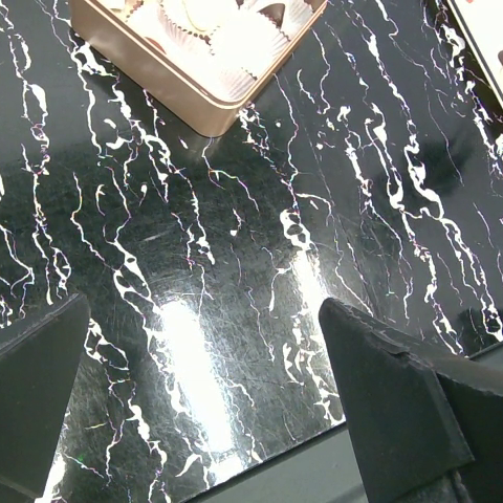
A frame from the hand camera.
the tan box seen at (206, 114) forward offset from the jaw tips along the gripper's pointing direction = 24.2 cm
